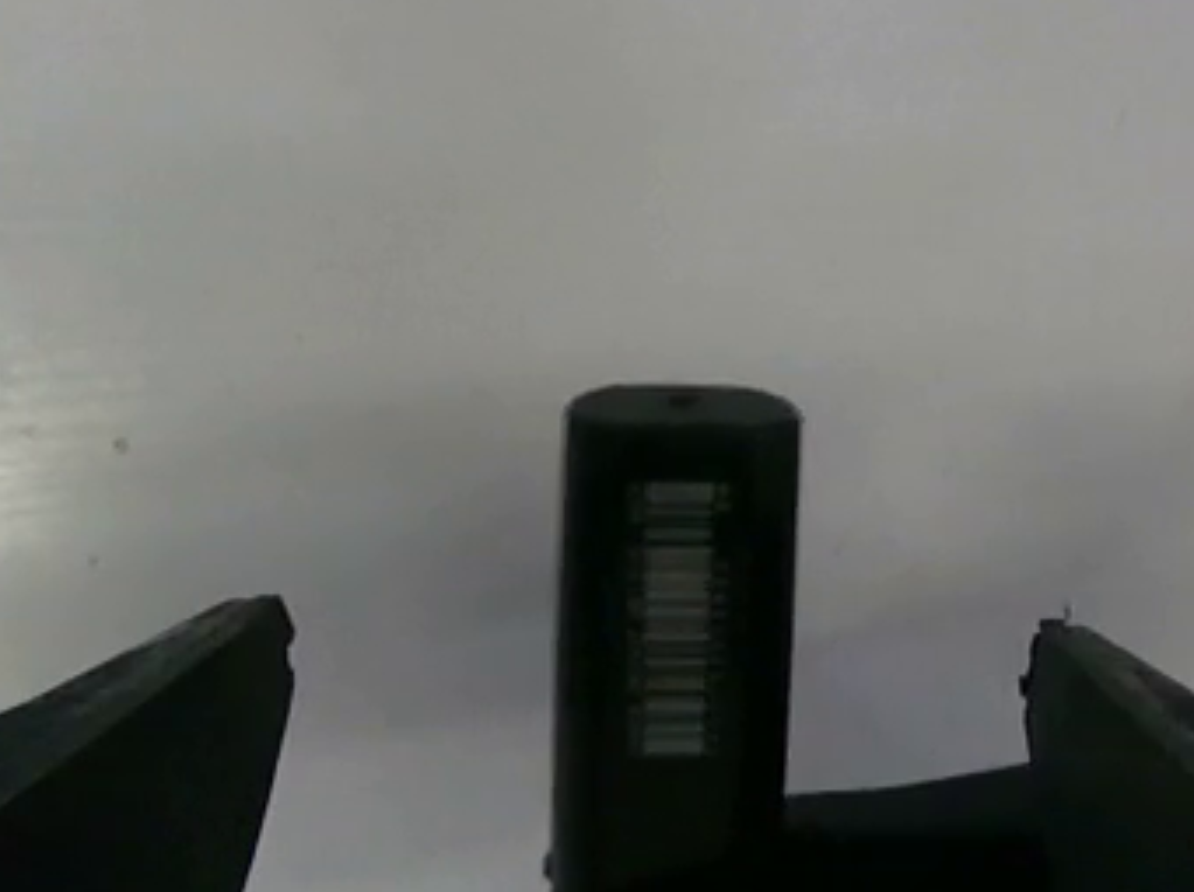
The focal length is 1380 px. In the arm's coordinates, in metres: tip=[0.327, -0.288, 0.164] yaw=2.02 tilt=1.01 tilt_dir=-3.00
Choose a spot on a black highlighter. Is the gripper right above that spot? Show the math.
Black highlighter: pixel (677, 673)
Going straight down, the gripper lands at: (645, 645)
Gap right in the image ≈ 0.004 m
Gap up in the image ≈ -0.003 m
Image right, in the arm's axes = (cos(yaw), sin(yaw)) = (cos(2.02), sin(2.02)) = (-0.434, 0.901)
Image up, in the arm's axes = (-sin(yaw), cos(yaw)) = (-0.901, -0.434)
Move = gap right × image right + gap up × image up = 0.004 × (-0.434, 0.901) + (-0.003) × (-0.901, -0.434) = (0.001, 0.005) m
Goal = tip + move = (0.327, -0.288) + (0.001, 0.005) = (0.328, -0.283) m
Length of the move = √(0.001² + 0.005²) = 0.005 m
Lined up (within 0.02 m)? 0.005 < 0.02, so yes
